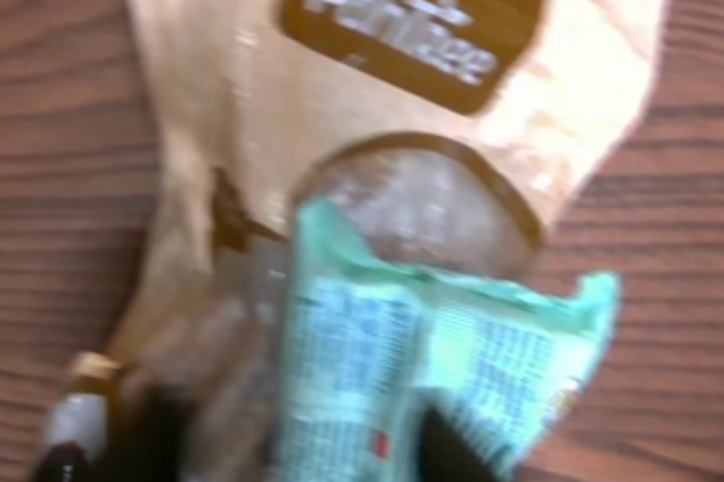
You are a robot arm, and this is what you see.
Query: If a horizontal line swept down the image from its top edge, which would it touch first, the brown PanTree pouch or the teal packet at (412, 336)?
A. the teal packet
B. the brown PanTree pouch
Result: B
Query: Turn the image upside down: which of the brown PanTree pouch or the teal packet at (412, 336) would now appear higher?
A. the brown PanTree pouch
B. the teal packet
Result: B
